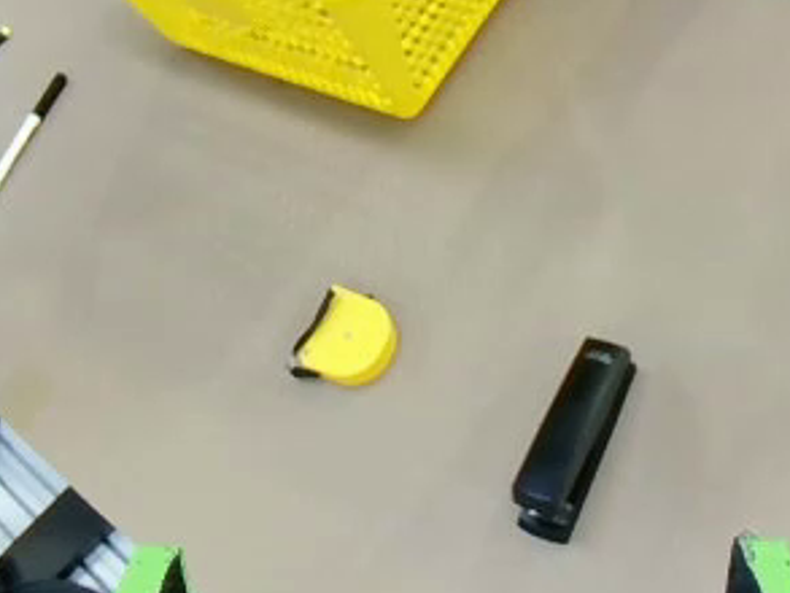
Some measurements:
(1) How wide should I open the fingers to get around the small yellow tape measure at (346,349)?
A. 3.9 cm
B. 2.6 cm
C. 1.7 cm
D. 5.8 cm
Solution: D
